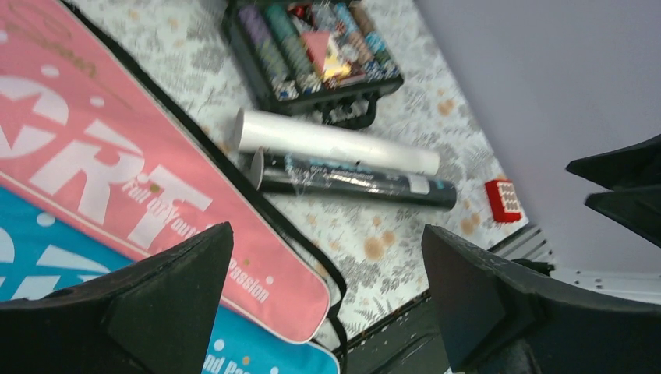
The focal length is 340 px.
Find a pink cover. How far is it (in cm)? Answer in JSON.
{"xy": [102, 163], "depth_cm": 40.3}
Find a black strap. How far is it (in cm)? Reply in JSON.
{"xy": [283, 226], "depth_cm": 52.0}
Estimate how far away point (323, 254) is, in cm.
54.0
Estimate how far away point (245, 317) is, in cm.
42.6
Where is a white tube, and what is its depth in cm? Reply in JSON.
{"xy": [269, 132], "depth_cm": 50.7}
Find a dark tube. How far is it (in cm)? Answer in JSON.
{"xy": [292, 174], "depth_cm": 49.8}
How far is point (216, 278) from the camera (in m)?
0.13
